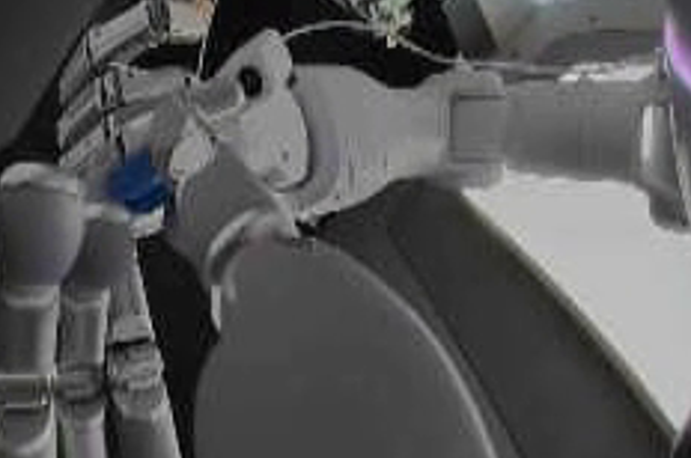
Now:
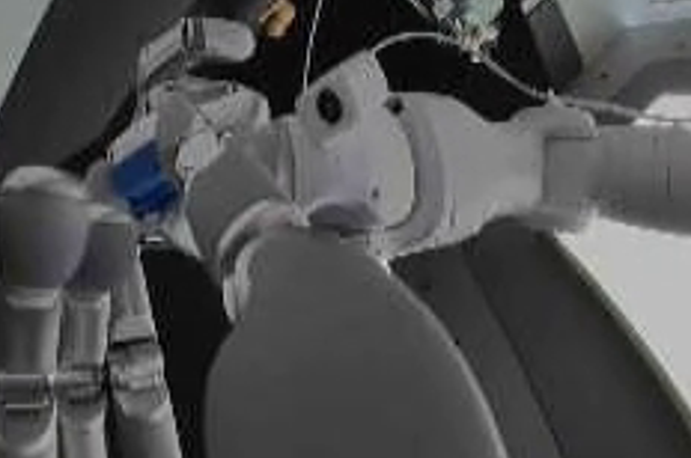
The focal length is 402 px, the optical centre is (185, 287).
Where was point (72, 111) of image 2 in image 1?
out of view
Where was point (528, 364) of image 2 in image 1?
[453, 329]
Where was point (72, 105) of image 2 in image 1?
out of view
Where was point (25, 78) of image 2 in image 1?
out of view
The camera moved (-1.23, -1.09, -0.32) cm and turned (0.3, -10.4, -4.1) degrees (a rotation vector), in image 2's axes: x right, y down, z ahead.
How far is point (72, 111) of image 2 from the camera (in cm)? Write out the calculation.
In image 1: out of view, so can't triangulate
Depth ≈ 52.3 cm
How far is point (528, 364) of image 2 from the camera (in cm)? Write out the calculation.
In image 1: (453, 329)
Lens distortion: too large to triangulate
Depth ≈ 144.9 cm
